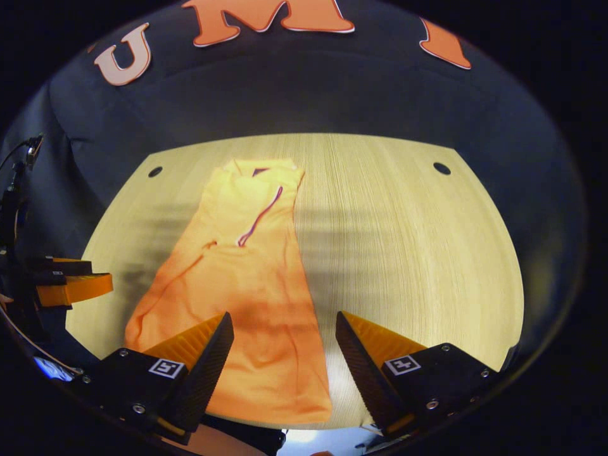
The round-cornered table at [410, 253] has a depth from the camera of 12.1 in.
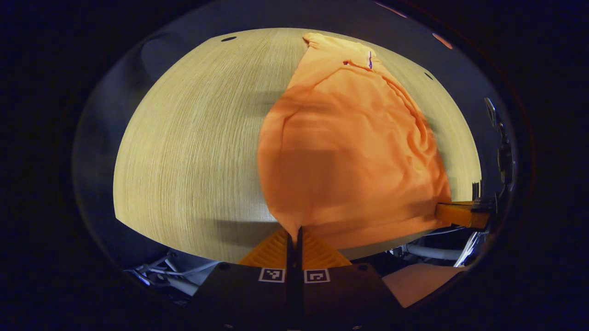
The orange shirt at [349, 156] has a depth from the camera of 6.6 in.
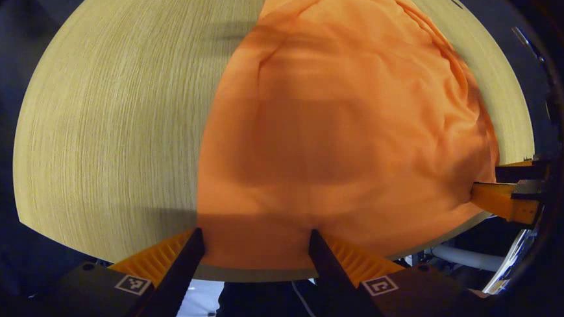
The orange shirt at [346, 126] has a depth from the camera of 6.1 in.
